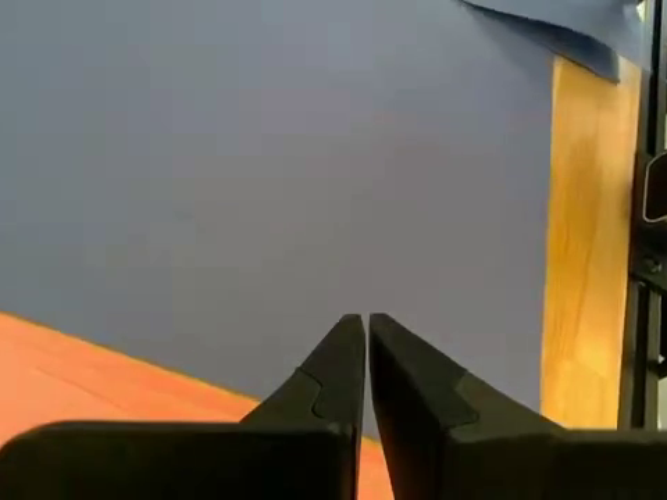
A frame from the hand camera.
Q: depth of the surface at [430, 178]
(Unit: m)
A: 0.199 m
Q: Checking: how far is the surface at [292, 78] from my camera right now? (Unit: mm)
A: 193 mm
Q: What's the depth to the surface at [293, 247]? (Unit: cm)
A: 16.5 cm
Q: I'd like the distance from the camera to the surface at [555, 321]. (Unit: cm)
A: 19.2 cm
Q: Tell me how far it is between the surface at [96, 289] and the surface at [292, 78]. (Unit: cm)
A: 11.8 cm
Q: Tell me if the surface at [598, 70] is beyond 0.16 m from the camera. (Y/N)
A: Y
